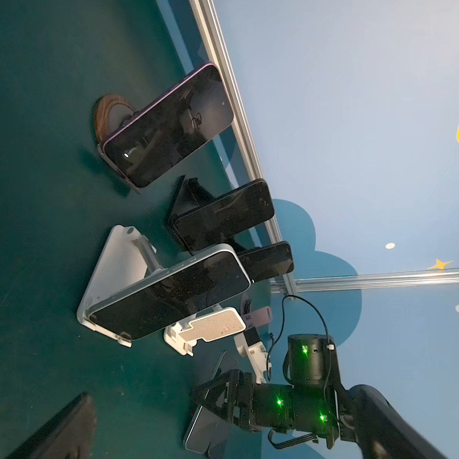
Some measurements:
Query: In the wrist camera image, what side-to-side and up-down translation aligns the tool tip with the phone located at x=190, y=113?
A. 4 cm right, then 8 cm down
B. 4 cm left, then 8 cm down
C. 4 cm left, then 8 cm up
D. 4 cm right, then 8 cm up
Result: C
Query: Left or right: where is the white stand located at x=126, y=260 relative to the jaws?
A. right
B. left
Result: B
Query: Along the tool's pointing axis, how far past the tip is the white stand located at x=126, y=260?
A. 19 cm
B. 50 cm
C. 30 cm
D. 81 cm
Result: A
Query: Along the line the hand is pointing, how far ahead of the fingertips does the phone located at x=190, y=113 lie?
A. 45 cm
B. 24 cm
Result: B
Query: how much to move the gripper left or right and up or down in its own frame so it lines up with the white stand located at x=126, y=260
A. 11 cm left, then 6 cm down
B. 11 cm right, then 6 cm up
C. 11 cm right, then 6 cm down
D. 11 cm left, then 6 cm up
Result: A
